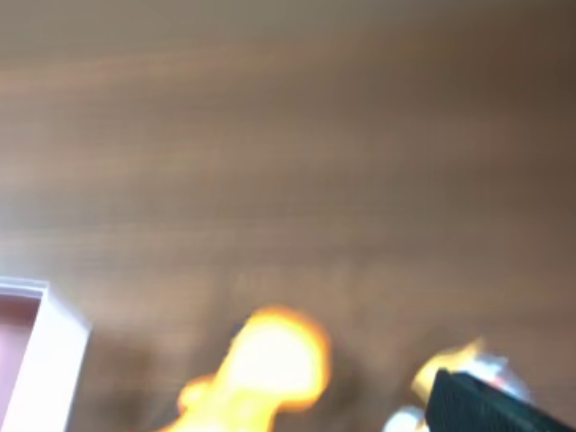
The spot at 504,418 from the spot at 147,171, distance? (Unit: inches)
17.9
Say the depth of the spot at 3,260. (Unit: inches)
17.4
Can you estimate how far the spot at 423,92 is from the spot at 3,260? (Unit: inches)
17.6
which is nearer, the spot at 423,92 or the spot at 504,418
spot at 504,418
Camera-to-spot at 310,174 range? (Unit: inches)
19.5
